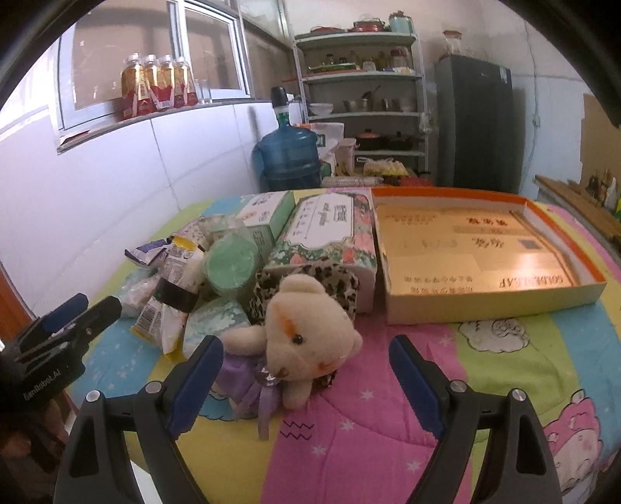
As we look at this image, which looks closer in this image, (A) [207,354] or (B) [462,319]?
(A) [207,354]

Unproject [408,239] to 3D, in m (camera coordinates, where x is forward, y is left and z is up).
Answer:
(0.264, -0.120, 0.037)

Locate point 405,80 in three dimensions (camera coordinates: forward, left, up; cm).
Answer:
(146.3, -86.2, 168.7)

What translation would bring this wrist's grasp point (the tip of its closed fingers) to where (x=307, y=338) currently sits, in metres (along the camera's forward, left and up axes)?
(-0.014, 0.001, 0.003)

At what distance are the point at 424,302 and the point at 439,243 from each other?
128 mm

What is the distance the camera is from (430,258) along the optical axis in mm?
229

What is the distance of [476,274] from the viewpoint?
7.80 inches

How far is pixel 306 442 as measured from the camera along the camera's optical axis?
12.0cm

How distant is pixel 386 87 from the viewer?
1.585 meters

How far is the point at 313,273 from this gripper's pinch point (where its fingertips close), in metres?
0.042

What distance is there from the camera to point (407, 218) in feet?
1.010

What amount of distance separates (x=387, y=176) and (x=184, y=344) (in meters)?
1.426

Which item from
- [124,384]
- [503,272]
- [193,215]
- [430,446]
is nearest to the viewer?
[430,446]

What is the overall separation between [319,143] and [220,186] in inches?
30.46

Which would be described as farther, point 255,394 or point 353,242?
point 353,242

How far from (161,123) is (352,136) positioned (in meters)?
1.881

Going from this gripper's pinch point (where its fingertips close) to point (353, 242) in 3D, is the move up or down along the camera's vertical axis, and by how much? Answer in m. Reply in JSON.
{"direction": "up", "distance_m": 0.058}

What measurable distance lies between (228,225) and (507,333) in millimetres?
276

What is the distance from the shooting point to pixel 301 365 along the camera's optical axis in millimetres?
115

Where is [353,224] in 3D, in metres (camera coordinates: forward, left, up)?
(0.200, -0.040, 0.040)

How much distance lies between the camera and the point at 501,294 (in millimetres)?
138

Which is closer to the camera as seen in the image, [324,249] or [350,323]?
[350,323]

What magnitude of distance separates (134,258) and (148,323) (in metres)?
0.104

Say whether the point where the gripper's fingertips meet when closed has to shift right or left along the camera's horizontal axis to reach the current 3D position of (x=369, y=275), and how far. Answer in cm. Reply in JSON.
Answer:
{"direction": "right", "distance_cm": 4.3}

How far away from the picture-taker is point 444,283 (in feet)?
0.650

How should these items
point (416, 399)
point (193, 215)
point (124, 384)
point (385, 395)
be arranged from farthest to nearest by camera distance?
point (193, 215) → point (124, 384) → point (385, 395) → point (416, 399)

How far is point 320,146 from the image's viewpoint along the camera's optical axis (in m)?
1.242
